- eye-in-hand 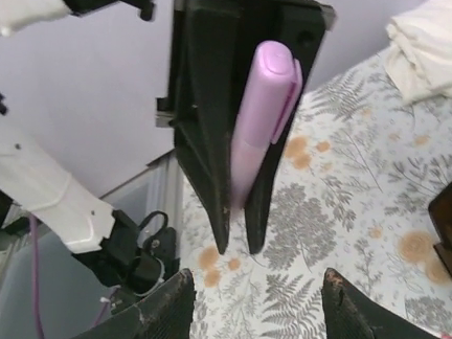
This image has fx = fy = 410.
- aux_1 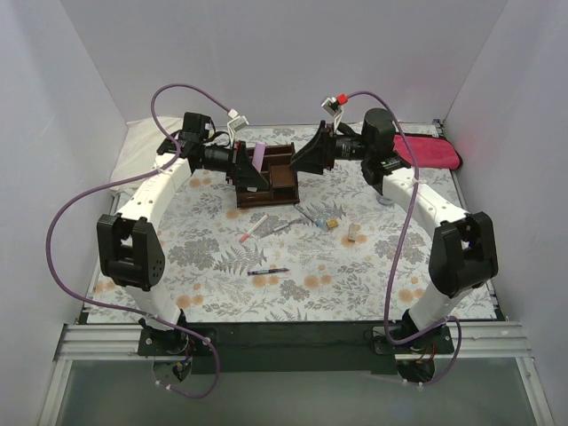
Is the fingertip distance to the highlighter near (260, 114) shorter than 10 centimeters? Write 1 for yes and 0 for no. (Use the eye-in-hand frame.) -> 1
